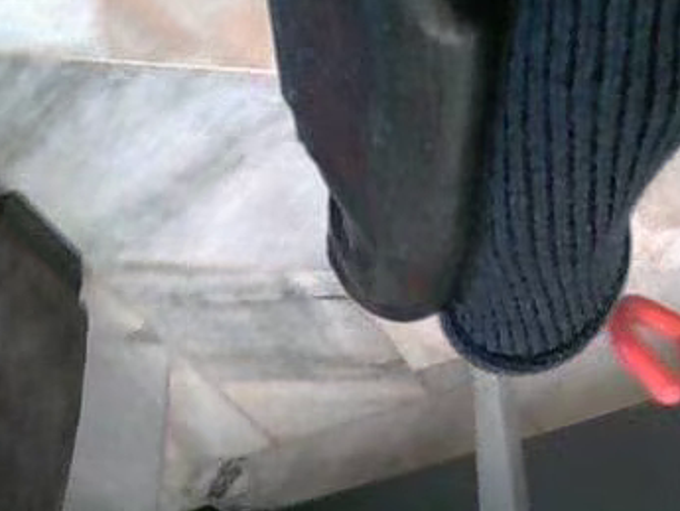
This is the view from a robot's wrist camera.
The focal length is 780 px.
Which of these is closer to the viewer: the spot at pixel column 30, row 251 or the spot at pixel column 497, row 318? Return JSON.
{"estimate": "spot at pixel column 497, row 318"}
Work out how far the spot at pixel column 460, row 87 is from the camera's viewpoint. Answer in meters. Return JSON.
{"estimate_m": 0.082}
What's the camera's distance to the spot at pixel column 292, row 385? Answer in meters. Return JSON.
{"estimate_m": 1.000}
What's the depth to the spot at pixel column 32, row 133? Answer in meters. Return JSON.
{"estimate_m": 0.792}
